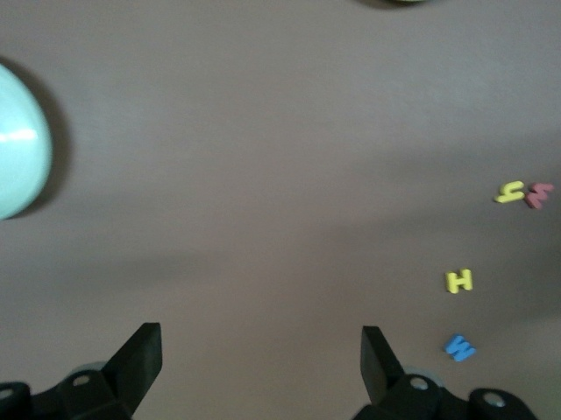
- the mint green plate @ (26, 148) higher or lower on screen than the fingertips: Higher
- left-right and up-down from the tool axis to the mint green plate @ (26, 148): Left 296 mm; up 119 mm
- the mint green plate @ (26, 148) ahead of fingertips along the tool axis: 248 mm
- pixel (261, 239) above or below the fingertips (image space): Above
